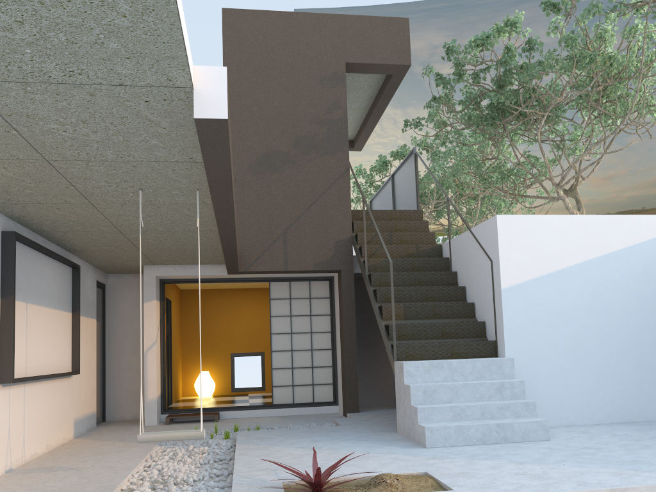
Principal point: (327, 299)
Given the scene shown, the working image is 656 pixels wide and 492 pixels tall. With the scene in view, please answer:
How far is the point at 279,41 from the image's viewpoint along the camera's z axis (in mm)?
8070

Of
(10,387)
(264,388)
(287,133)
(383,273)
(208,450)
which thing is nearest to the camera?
(10,387)

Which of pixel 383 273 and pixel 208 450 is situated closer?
pixel 208 450

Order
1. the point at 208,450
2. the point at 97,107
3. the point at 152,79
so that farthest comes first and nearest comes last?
the point at 208,450, the point at 97,107, the point at 152,79

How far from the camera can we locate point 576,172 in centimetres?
905

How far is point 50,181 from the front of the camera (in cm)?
397

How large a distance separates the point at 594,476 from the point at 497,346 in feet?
8.07

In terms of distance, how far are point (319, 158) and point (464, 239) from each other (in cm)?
244

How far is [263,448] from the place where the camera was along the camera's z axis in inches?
203

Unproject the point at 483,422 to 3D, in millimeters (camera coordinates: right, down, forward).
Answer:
(1391, 1102, 5065)

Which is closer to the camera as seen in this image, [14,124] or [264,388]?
[14,124]

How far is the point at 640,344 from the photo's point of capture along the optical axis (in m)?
6.12

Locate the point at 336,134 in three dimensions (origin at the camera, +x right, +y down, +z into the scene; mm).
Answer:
(114, -2349, 8070)

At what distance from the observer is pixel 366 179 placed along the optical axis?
14.7 meters

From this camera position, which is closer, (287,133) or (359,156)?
(287,133)

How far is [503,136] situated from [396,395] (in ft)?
18.6

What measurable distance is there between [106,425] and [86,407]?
2.42 feet

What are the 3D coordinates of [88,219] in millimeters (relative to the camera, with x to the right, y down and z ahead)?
(-2160, -721, 5092)

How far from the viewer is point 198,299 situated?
10988 millimetres

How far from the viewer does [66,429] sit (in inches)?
252

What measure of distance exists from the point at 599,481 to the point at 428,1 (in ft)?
69.9

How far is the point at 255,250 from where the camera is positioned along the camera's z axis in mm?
7748

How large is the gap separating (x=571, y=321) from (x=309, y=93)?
473 cm
